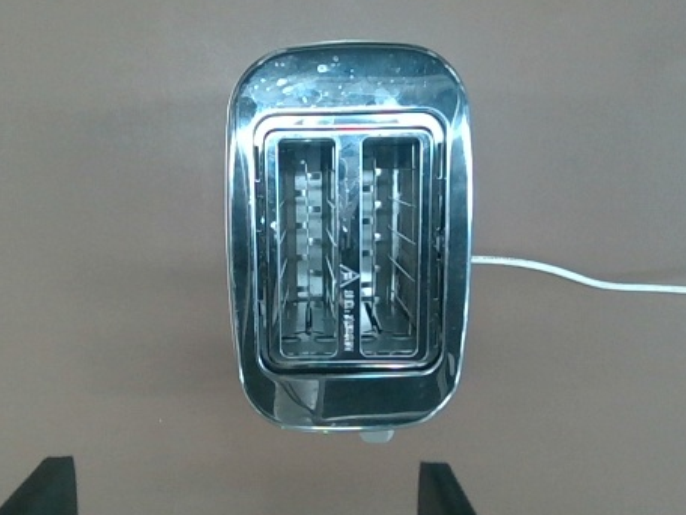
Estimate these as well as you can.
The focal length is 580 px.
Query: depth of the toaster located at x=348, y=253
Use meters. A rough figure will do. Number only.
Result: 0.38
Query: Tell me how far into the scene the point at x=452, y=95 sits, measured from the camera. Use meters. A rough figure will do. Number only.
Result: 0.36
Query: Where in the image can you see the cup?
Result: Not in frame
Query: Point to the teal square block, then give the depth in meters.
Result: Not in view
